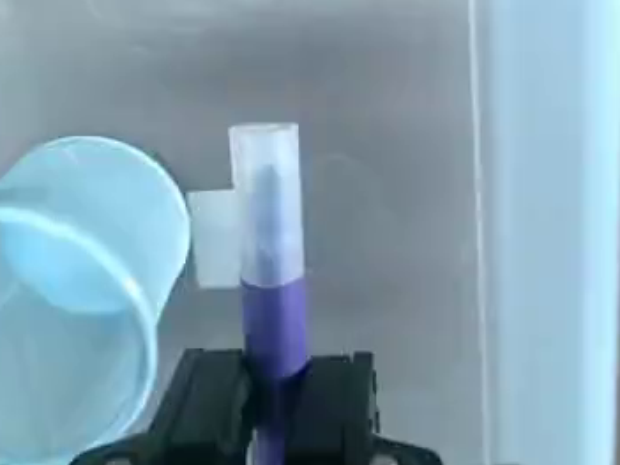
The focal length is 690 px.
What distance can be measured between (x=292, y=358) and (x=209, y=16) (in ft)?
0.552

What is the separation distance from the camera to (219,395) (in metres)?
0.127

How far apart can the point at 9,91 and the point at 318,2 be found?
0.129 metres

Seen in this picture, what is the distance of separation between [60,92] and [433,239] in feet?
0.553

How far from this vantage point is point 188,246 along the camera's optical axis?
0.294 m

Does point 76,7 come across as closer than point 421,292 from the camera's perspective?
Yes

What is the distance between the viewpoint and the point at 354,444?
0.111m

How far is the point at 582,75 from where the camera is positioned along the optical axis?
0.277 m

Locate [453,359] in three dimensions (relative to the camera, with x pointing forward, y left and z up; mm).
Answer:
(325, -67, -59)

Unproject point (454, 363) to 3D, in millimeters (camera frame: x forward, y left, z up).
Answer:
(326, -68, -61)

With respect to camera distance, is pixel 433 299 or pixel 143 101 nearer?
pixel 143 101

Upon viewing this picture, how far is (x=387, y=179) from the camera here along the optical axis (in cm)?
29.1

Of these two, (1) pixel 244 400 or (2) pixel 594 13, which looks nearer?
(1) pixel 244 400

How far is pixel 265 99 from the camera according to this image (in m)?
0.277

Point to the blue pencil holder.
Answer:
[15, 303]

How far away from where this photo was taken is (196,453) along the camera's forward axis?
0.112 metres

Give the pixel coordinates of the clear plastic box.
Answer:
(564,94)

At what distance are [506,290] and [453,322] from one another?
2.8 cm

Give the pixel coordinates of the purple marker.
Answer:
(269, 273)

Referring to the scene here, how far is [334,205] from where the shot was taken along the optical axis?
294 mm
